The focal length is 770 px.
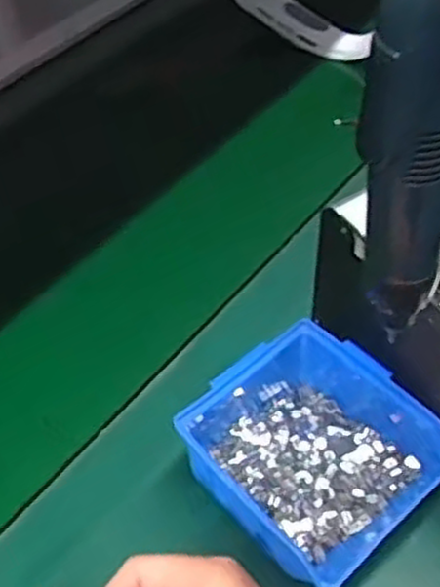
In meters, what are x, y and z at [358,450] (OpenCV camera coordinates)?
(0.093, 0.105, 0.530)

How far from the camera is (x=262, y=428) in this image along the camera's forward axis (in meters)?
0.547

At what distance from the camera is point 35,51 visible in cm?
87.9

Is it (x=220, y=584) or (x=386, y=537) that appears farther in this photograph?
(x=386, y=537)

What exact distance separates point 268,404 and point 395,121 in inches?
13.20

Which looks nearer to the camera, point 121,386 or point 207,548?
point 207,548

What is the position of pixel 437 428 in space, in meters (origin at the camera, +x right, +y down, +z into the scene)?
(0.134, 0.082, 0.483)

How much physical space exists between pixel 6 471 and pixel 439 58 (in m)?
0.633

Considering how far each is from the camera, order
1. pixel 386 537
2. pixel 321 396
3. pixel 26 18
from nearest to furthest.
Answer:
1. pixel 386 537
2. pixel 321 396
3. pixel 26 18

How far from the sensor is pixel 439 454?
489mm

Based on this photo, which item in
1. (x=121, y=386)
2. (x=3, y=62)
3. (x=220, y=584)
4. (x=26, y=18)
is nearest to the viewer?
(x=220, y=584)

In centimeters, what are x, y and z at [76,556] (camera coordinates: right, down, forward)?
(-9.3, 17.0, 51.5)

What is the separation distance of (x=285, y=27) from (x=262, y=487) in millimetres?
624

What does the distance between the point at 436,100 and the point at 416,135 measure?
0.57 inches

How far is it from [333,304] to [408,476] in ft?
0.408

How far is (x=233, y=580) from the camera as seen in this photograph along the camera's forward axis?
0.400 meters

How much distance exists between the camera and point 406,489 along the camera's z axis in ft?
1.643

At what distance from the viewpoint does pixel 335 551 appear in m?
0.486

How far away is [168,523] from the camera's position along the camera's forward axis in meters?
0.521

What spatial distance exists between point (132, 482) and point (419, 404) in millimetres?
195

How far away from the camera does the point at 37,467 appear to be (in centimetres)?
75.4

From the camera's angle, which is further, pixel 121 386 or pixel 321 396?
pixel 121 386

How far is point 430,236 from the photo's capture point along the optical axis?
1.027ft
